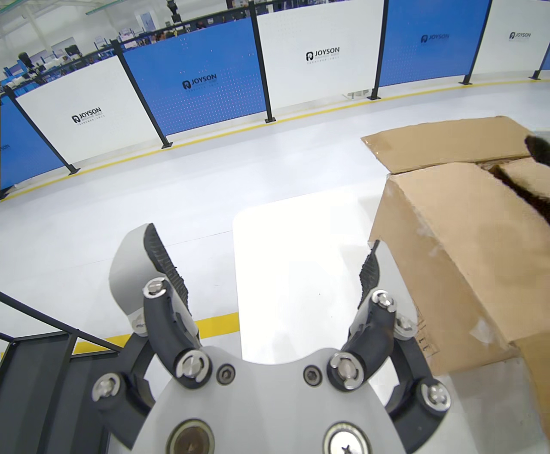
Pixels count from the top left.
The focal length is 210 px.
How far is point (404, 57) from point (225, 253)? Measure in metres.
3.19 m
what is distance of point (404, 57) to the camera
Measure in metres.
2.37 m
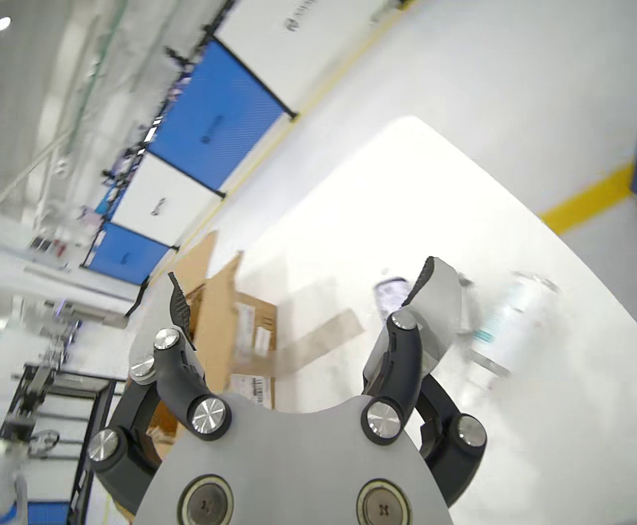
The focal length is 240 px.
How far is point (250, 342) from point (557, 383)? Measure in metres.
0.40 m
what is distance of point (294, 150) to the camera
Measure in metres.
2.42 m
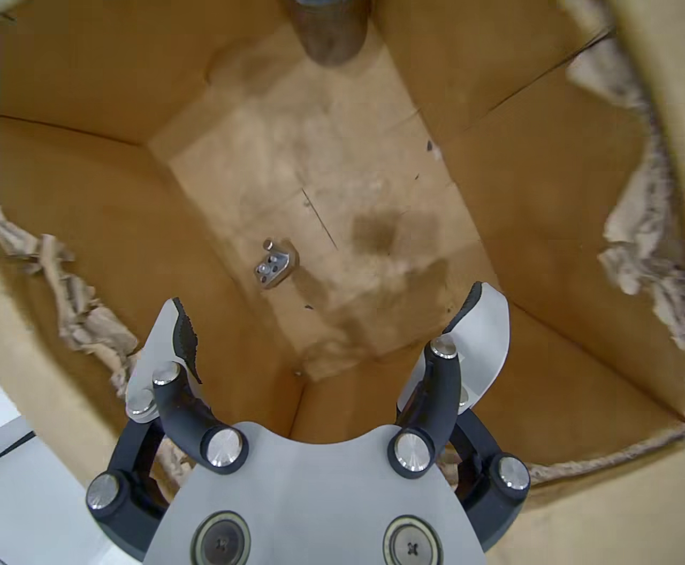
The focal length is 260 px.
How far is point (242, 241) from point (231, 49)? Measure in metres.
0.15 m
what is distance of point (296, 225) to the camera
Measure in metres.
0.23 m
